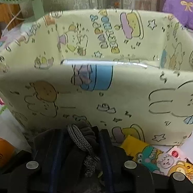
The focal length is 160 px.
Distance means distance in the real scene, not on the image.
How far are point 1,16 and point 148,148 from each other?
715mm

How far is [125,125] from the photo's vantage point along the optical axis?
0.453ft

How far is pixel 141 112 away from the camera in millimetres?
123

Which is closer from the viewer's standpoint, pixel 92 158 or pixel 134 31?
pixel 92 158

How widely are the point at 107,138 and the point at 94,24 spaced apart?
18.3 centimetres

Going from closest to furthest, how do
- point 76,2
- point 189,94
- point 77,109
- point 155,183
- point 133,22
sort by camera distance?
1. point 155,183
2. point 189,94
3. point 77,109
4. point 133,22
5. point 76,2

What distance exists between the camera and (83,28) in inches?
9.23

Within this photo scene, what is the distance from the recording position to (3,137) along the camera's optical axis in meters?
0.181

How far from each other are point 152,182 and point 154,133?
0.266 ft

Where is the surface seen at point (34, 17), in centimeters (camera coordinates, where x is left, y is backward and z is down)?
(21.0, -48.3, -27.7)

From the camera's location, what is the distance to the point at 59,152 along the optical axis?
0.090m

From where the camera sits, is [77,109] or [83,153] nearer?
[83,153]

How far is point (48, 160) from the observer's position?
8.0 cm

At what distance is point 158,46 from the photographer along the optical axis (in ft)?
0.749

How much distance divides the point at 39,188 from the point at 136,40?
0.230 metres

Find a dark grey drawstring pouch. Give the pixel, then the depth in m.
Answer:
(82,145), 0.110 m

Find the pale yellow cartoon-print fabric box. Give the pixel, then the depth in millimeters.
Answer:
(173,98), 106 millimeters

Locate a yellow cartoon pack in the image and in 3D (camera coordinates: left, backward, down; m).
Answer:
(160, 158), at (-0.055, -0.121, 0.052)

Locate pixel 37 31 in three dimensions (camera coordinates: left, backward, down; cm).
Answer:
(7.8, -19.3, -8.9)

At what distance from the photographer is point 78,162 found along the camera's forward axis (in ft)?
0.358
